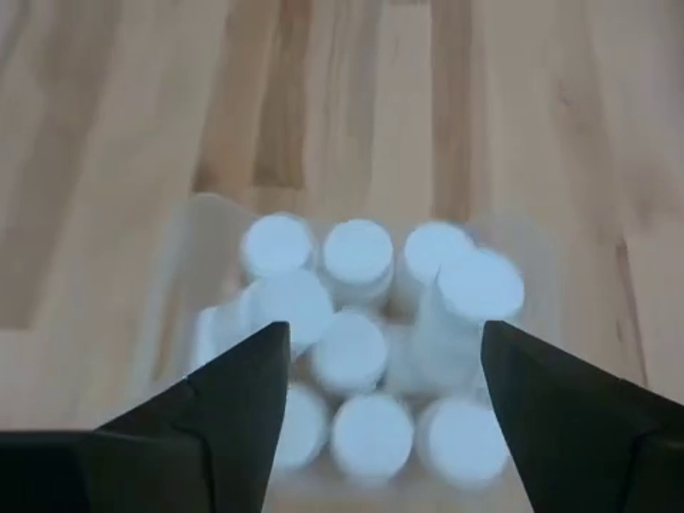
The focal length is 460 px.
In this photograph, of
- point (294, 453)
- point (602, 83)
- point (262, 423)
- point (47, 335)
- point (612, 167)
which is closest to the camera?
point (262, 423)

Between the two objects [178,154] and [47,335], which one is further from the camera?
[178,154]

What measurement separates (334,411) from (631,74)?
34.9 centimetres

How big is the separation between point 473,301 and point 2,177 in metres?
0.350

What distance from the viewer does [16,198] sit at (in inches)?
13.10

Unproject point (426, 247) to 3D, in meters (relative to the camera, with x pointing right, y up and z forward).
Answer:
(0.042, 0.005, 0.232)

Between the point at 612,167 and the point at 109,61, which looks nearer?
the point at 612,167

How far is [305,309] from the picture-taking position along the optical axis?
197 millimetres

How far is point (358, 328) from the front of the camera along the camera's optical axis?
0.218 metres

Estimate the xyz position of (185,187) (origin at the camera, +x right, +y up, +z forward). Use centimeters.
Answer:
(-11.2, 5.0, 33.3)

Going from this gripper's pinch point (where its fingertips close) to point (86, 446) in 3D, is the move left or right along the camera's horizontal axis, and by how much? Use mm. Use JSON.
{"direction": "left", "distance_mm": 31}

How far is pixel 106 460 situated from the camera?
39mm

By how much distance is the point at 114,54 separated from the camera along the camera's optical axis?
14.99 inches

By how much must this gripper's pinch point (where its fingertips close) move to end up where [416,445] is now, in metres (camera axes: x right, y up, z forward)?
(0.023, -0.066, 0.099)

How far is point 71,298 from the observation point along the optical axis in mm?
304

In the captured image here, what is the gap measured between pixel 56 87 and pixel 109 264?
16.7cm

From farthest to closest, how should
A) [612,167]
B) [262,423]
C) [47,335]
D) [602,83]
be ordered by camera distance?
[602,83] > [612,167] > [47,335] > [262,423]

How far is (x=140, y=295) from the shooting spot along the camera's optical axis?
304 mm

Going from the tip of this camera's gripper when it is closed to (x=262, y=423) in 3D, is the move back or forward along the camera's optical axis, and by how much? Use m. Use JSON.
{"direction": "back", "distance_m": 0.027}

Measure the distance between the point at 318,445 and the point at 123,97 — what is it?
0.309m

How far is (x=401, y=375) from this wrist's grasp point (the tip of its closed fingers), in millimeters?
131

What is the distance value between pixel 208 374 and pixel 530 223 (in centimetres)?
28.9

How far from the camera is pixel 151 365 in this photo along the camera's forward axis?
0.287 meters

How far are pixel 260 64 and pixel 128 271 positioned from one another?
0.631 ft

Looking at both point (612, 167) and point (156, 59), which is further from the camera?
point (156, 59)

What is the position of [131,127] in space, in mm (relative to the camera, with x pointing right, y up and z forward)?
(-161, 99, 353)

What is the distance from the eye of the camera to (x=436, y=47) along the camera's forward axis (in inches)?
14.82
